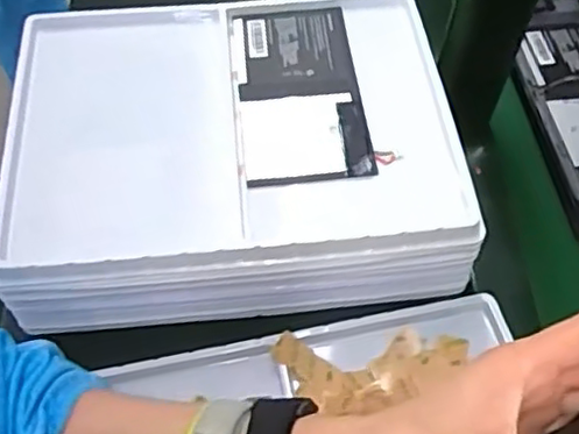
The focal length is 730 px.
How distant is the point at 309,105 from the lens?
543 mm

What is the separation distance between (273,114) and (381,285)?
150mm

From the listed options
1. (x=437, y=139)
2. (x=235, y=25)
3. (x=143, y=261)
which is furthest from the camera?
(x=235, y=25)

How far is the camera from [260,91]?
55.2cm

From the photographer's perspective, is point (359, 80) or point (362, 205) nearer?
point (362, 205)

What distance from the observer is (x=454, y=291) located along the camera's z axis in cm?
53.7

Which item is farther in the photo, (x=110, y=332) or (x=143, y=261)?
(x=110, y=332)

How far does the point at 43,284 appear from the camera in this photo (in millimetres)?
473

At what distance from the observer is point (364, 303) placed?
53.8cm

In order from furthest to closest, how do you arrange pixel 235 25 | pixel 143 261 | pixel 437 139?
pixel 235 25 > pixel 437 139 > pixel 143 261

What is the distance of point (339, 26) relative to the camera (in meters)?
0.594

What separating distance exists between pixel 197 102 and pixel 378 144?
0.468 feet

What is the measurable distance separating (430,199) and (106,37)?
0.978ft

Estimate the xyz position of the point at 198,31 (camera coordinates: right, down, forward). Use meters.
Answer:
(-0.075, -0.153, 0.592)

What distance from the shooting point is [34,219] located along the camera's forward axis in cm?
52.8

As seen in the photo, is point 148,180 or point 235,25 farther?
point 235,25

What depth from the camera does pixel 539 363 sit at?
1.002ft

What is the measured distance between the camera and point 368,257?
486 mm

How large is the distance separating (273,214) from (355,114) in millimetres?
108

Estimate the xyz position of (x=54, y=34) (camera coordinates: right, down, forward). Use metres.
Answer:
(-0.192, -0.149, 0.587)

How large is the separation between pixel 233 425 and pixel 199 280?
154mm

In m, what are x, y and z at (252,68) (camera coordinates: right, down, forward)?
(-0.029, -0.118, 0.568)

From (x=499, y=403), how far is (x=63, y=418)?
0.228 metres
